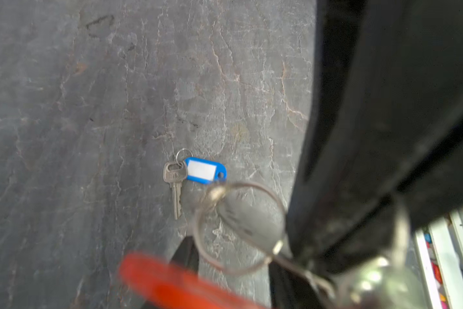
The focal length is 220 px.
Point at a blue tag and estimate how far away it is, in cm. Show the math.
Location: (204, 171)
Edge pixels: (187, 167), (226, 176)
Size in the image = √((226 − 187)² + (176 − 167)²) = 40 px
True size ≈ 4.1 cm
Distance from the camera = focal length × true size / size in the image = 220 × 4.1 / 40 = 22.5 cm
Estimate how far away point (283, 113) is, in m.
0.274
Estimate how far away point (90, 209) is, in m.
0.201
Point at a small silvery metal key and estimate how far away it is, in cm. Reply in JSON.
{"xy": [174, 171], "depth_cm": 22.3}
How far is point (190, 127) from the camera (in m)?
0.251
